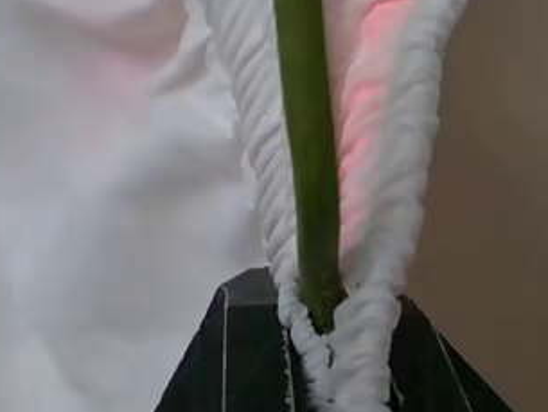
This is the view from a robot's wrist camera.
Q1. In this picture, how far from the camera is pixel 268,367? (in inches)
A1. 2.5 in

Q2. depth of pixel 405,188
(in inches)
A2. 2.8 in

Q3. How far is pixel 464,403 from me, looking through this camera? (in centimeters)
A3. 6.4 cm

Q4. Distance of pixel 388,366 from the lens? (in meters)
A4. 0.065 m

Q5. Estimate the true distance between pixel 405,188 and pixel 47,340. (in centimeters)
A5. 12.7 cm

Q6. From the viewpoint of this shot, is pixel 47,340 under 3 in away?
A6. no

